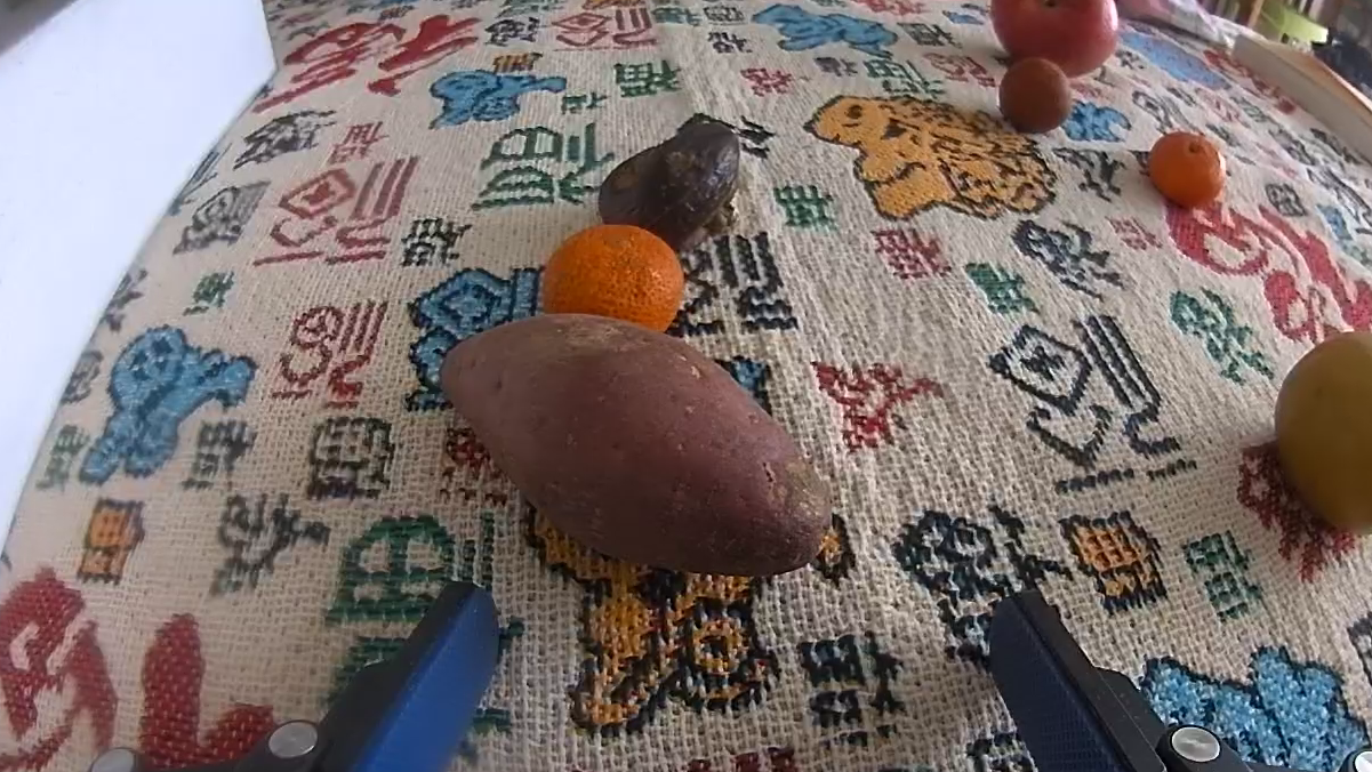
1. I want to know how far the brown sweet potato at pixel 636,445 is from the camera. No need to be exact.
11cm
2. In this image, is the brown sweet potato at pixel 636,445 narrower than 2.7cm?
No
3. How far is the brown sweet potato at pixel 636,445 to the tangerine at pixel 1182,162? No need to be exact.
25cm
